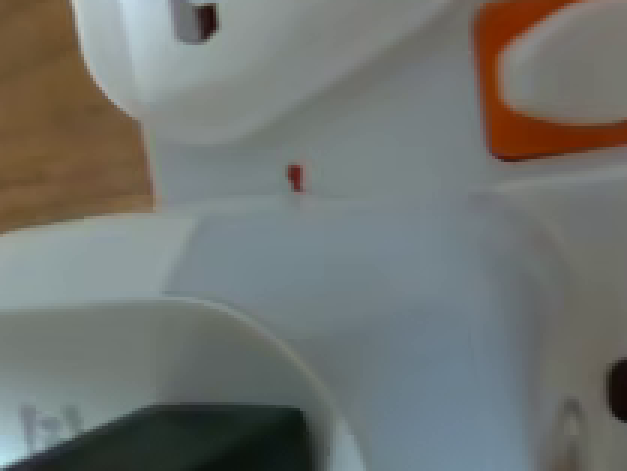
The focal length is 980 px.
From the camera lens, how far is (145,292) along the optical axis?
0.285ft

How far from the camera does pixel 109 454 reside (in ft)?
0.228

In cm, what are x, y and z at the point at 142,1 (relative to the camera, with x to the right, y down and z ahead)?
(-2.0, -2.8, 11.7)

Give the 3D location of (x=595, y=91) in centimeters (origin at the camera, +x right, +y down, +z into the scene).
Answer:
(2.5, -1.3, 10.1)

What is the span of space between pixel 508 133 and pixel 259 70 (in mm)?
27

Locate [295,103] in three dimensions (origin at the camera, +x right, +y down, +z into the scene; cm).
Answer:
(-0.3, -1.4, 11.2)

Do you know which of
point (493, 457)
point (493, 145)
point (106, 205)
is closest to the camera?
point (493, 457)

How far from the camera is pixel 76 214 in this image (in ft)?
0.545

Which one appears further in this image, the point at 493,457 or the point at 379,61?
the point at 379,61

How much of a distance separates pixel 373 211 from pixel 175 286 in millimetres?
18

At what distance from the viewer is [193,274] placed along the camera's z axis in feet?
0.283

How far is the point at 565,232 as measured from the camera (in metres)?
0.103

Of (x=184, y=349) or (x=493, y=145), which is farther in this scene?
(x=493, y=145)

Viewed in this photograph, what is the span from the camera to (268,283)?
83mm

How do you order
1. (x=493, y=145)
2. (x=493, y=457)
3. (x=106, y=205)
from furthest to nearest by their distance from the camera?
(x=106, y=205) → (x=493, y=145) → (x=493, y=457)

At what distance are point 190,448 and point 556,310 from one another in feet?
0.108

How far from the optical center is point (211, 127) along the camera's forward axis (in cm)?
11.7

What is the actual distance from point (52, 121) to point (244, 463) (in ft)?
0.360

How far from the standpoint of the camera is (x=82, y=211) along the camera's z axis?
16.5 cm

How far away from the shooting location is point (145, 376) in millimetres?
85

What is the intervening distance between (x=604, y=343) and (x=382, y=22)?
3.8 cm

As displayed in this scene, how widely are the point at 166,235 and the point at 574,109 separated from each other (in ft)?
0.133

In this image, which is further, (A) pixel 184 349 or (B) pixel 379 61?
(B) pixel 379 61
